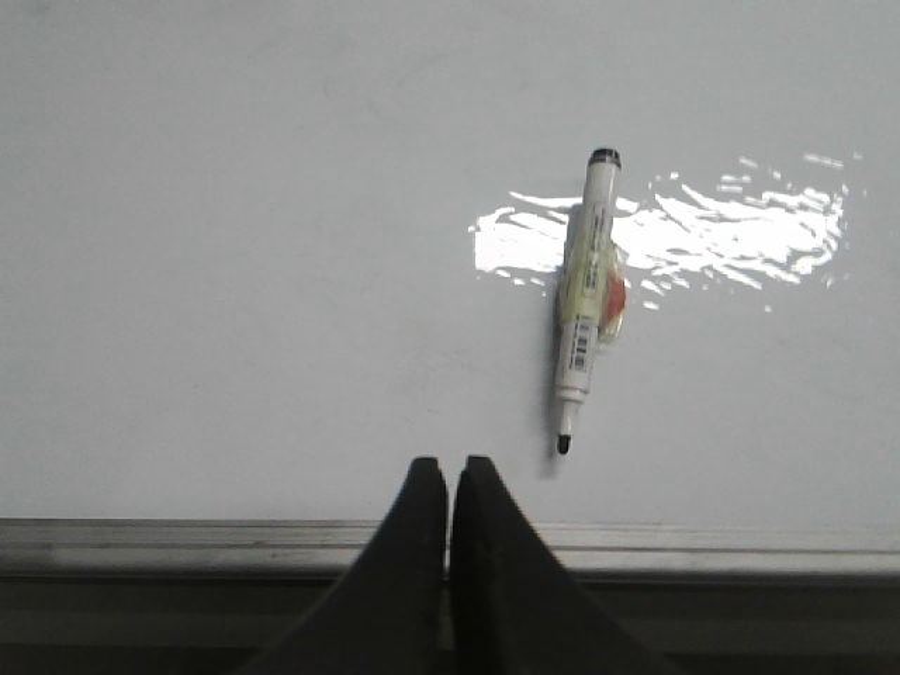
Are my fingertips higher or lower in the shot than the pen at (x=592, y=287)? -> In the shot, the fingertips appear lower than the pen at (x=592, y=287).
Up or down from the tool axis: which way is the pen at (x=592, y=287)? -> Move down.
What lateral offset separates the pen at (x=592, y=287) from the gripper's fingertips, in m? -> Roughly 0.065 meters right for the pen at (x=592, y=287).
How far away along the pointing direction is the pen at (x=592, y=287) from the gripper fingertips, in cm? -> 18.9 centimeters in the pointing direction.
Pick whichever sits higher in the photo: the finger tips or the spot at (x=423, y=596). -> In the photo, the finger tips appear higher than the spot at (x=423, y=596).
